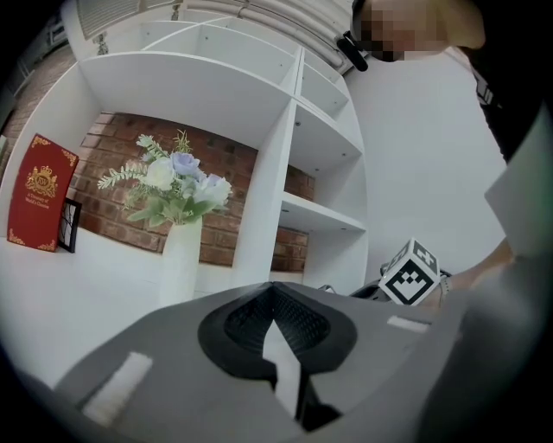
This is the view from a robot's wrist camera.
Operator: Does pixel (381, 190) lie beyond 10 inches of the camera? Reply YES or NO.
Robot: YES
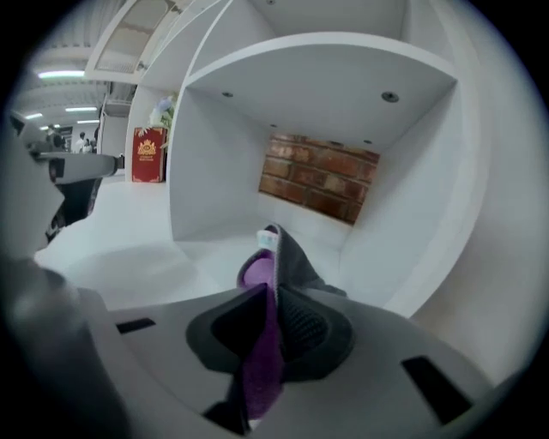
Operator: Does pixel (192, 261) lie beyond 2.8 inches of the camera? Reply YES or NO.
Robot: YES
